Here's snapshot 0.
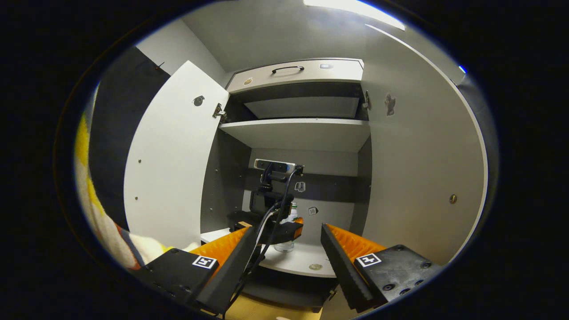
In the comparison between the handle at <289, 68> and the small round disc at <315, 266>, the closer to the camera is the small round disc.
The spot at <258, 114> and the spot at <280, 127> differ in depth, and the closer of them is the spot at <280, 127>.
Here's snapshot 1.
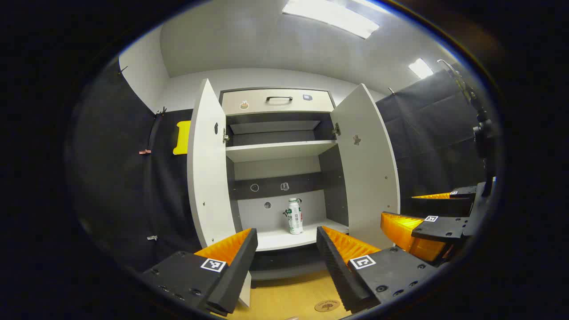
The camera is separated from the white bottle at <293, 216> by 0.600 meters.
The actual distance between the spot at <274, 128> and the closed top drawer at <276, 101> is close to 0.217 meters.
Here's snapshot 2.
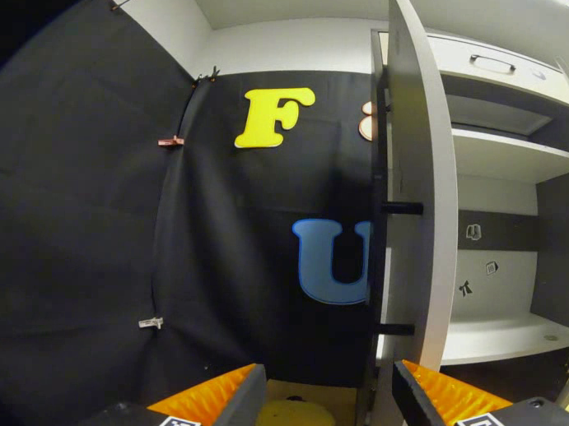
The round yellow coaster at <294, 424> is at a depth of 0.456 meters.
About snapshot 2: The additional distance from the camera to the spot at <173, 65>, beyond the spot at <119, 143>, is 0.165 meters.
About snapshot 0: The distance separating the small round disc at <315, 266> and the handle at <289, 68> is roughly 0.724 meters.
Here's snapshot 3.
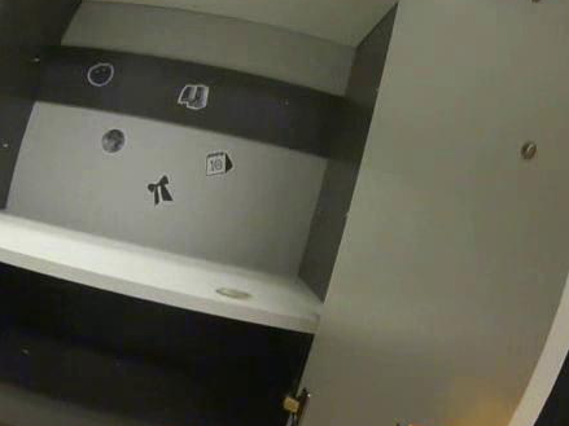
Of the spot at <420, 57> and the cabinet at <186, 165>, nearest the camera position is the spot at <420, 57>.
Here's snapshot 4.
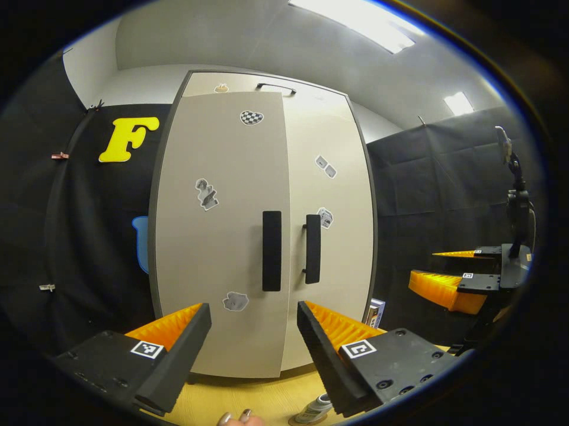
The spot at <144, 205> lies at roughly 0.672 meters from the camera.
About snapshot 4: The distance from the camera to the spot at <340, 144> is 0.461 meters.
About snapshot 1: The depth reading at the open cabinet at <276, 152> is 0.676 meters.
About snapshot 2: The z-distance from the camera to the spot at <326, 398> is 0.656 meters.
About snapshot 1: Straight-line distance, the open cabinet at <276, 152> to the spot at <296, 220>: 0.374 meters.
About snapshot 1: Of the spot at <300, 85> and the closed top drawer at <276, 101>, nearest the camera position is the closed top drawer at <276, 101>.
